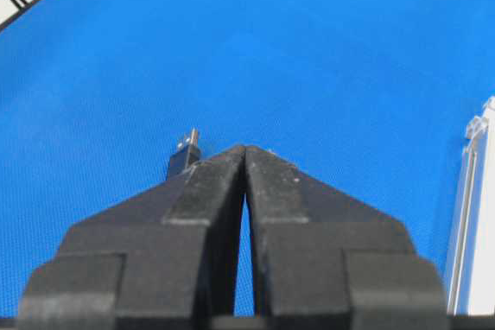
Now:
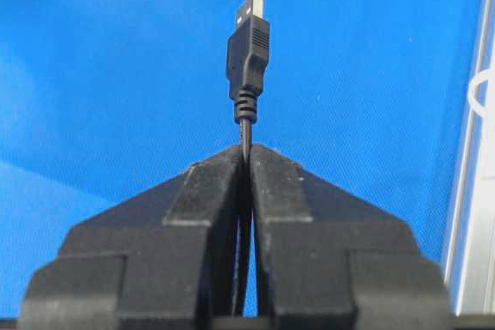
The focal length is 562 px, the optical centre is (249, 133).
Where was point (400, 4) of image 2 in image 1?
hidden
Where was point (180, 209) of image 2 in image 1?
on the gripper
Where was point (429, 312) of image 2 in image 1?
on the gripper
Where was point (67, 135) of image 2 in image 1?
out of view
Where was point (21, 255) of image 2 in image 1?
out of view
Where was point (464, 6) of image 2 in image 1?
[432, 222]
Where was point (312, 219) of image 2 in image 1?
on the gripper
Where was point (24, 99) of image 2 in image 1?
out of view
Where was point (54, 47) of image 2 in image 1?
out of view
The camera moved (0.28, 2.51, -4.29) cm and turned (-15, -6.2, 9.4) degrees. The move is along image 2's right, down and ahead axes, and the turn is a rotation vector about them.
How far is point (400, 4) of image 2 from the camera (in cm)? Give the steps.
Same point in image 1: hidden, so can't triangulate
Depth by eye ≈ 31.7 cm
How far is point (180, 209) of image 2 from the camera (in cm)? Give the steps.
Same point in image 1: it moves with the camera, so can't triangulate
Depth by eye ≈ 10.4 cm
